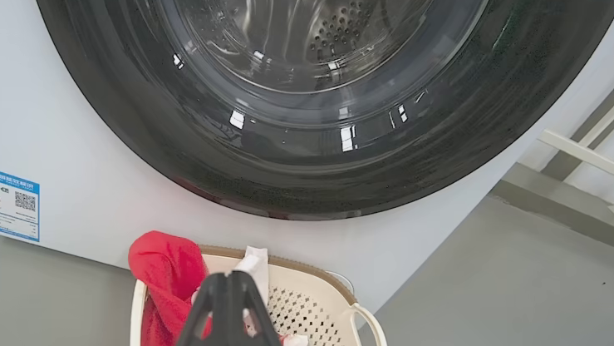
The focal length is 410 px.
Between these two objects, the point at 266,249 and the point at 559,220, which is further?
the point at 559,220

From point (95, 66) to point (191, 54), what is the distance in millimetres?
91

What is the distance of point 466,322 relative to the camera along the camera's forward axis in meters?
0.819

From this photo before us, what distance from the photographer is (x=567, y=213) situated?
1.360m

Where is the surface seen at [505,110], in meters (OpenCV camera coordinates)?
(0.172, -0.054, 0.393)

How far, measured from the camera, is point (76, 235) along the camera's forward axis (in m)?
0.485

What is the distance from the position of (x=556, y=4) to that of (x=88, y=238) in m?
0.538

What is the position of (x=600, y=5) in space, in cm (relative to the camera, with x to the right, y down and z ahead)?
(22.0, -12.6, 34.9)

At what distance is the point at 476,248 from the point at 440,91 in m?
0.786

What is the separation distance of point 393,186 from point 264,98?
15.9 cm

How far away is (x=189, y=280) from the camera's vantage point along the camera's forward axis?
1.447 ft

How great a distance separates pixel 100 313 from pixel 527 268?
1.029 m

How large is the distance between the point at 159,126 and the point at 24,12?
0.151 meters

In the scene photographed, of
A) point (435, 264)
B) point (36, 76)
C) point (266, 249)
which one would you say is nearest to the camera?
point (36, 76)

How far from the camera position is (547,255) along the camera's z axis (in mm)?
1201

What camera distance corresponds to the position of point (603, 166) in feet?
4.579

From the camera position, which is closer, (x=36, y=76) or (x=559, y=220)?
(x=36, y=76)

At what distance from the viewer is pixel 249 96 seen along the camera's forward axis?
1.406 feet

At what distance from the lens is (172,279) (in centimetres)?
42.1

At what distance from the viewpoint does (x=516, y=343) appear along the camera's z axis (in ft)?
2.745

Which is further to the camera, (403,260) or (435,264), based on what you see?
(435,264)

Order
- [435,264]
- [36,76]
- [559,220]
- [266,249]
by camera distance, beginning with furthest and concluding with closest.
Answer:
[559,220] → [435,264] → [266,249] → [36,76]

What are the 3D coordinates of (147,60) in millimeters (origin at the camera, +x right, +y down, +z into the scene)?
(-144, -102, 361)
